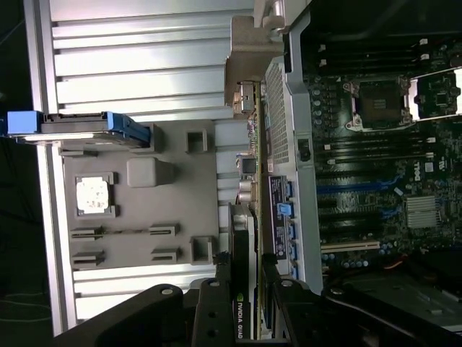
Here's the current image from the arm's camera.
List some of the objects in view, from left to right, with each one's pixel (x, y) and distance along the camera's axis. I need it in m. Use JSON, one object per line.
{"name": "silver cpu chip", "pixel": [92, 193], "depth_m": 0.393}
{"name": "green computer motherboard", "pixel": [387, 125], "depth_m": 0.401}

